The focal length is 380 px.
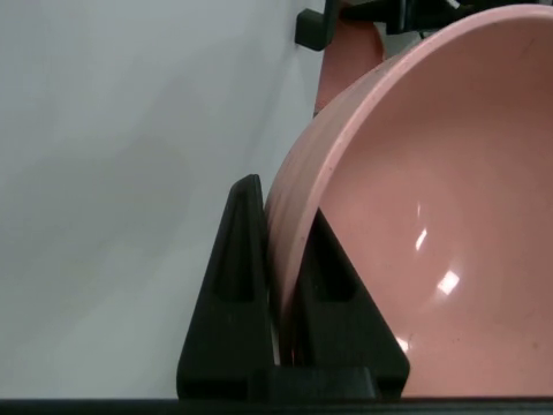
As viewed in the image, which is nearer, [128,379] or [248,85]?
[248,85]

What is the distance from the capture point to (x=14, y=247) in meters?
0.160

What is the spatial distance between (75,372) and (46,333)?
0.068 metres

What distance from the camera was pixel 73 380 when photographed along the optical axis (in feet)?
0.859

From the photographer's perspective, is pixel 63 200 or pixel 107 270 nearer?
pixel 63 200

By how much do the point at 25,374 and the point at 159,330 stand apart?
0.128 metres

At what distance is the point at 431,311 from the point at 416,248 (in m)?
0.028

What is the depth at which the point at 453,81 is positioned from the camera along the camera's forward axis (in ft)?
0.424

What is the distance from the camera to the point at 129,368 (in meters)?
0.325

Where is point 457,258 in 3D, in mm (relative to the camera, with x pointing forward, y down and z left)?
(170, 22, -77)

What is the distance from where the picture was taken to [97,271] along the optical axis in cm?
21.7

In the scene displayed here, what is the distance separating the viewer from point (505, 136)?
6.09 inches

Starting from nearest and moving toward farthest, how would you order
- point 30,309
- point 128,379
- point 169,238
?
point 30,309, point 169,238, point 128,379

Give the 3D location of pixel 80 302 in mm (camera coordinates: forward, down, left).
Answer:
(220, 58, 121)

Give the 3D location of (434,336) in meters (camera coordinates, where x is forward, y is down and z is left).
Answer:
(0.163, 0.054, -0.066)

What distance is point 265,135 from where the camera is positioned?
29.6cm

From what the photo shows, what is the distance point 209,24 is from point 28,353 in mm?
209

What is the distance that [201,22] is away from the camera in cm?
18.1

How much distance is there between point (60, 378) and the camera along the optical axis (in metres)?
0.246

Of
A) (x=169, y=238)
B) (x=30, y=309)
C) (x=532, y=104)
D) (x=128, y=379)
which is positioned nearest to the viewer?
(x=532, y=104)

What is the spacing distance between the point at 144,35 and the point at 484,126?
143 millimetres

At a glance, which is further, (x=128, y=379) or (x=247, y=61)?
(x=128, y=379)

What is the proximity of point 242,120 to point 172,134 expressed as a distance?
0.064 meters
